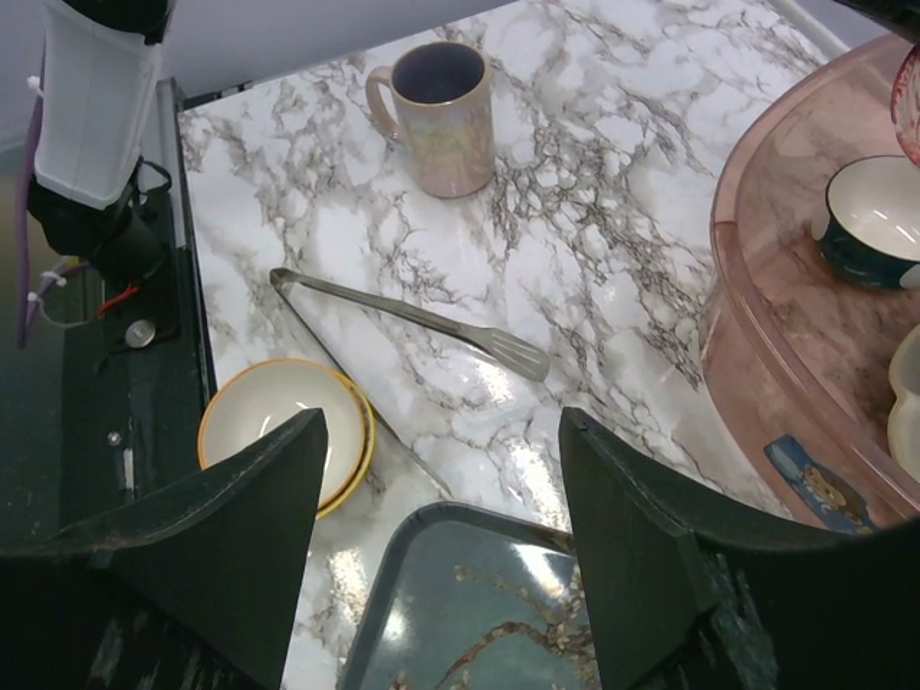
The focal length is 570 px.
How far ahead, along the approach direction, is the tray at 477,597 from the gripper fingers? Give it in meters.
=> 0.038 meters
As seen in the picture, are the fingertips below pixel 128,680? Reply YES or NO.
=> NO
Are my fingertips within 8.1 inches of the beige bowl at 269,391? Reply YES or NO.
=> NO
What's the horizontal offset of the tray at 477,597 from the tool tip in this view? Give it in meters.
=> right 0.016 meters
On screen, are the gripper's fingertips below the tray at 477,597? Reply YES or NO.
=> NO
